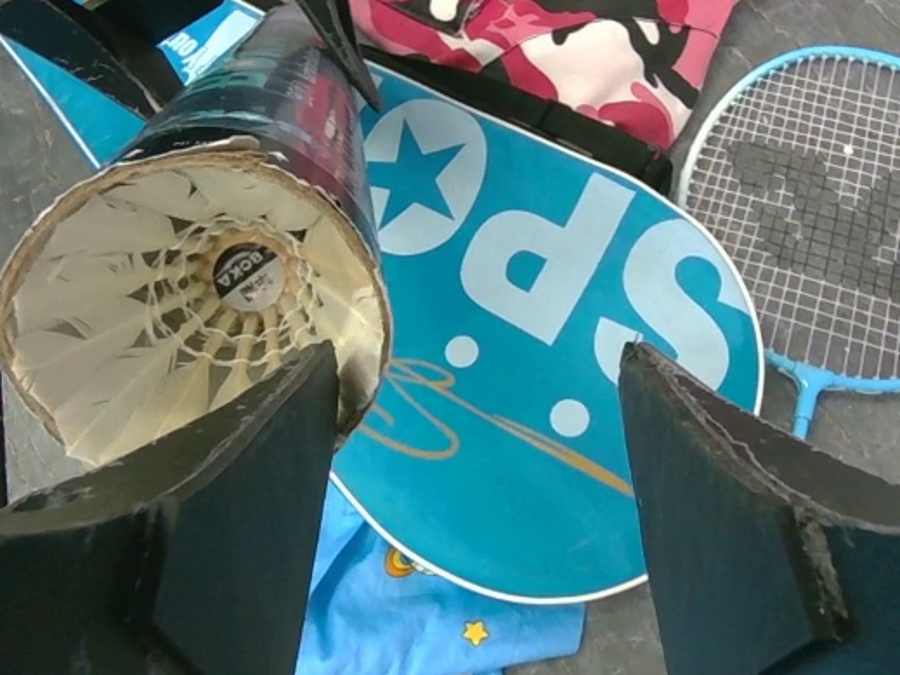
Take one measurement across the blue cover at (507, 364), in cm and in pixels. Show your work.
Real span ≈ 23.7 cm
Opposite edges: (420, 560), (598, 164)
Apparent span = √((598 - 420)² + (560 - 164)²) = 434 px
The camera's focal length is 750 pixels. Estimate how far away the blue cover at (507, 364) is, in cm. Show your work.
Distance = focal length · real span / apparent span = 750 · 23.7 / 434 = 41.0 cm
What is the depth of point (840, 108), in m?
0.488
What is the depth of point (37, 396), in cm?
13.2
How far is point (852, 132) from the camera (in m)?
0.479
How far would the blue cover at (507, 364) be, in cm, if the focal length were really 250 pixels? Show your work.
Distance = focal length · real span / apparent span = 250 · 23.7 / 434 = 13.7 cm
